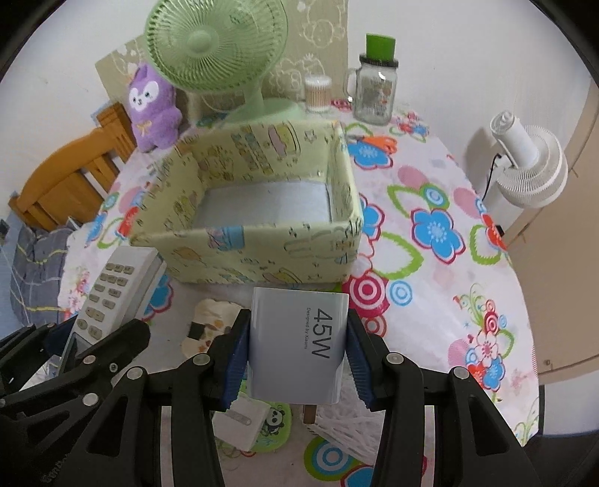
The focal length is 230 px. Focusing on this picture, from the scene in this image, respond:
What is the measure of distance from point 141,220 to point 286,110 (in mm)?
356

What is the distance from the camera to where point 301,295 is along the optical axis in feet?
0.334

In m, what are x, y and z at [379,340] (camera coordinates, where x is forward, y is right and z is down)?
(0.088, 0.034, 0.035)

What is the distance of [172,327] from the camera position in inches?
8.73

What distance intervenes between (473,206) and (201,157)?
39.8cm

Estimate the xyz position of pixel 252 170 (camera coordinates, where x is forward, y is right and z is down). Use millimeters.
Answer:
(279, -59, -111)

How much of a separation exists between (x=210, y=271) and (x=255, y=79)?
28.6 cm

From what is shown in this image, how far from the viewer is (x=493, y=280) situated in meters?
0.215

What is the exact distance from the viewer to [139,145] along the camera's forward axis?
1.296 ft

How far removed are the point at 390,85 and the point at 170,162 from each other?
37.5 cm

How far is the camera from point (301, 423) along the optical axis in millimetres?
170

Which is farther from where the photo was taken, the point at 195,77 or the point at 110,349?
the point at 195,77

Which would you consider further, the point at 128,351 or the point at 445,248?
the point at 445,248

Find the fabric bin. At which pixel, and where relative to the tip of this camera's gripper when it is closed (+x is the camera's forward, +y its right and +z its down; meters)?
[261,255], offset (0.052, -0.030, -0.037)

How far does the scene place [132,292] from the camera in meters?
0.106

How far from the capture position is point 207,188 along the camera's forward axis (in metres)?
0.297

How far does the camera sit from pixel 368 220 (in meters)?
0.270

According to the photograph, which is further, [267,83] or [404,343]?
[267,83]

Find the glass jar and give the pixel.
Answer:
[374, 93]
